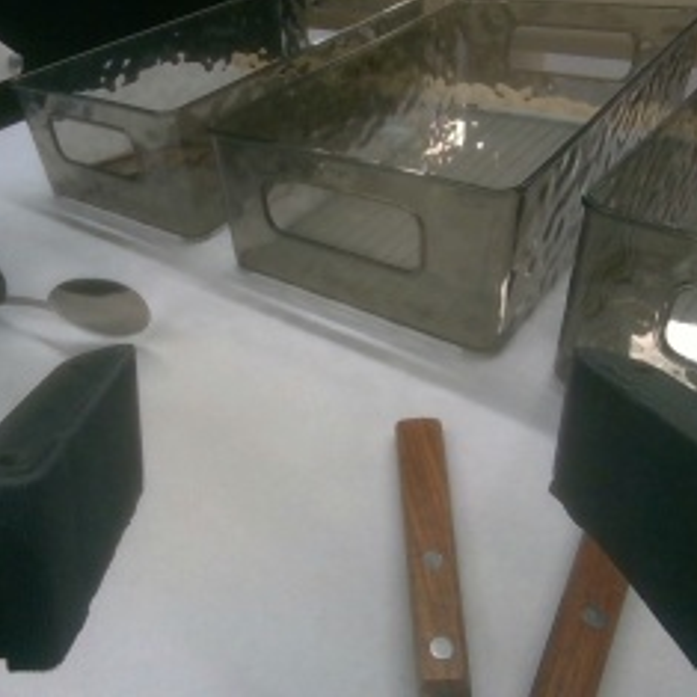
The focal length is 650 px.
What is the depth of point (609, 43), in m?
0.41
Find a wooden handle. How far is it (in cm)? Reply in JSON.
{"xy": [419, 434], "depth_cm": 22.8}
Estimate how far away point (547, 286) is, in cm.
28.9
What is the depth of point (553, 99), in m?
0.45
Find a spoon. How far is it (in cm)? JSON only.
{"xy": [96, 304], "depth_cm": 29.3}
